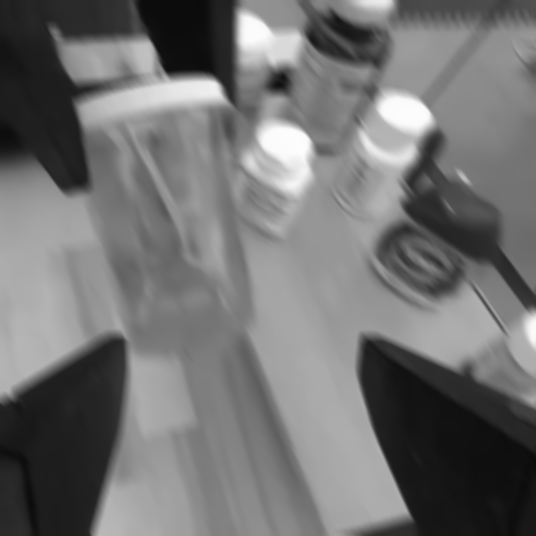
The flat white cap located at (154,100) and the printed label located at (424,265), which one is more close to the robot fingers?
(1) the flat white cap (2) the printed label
(1) the flat white cap
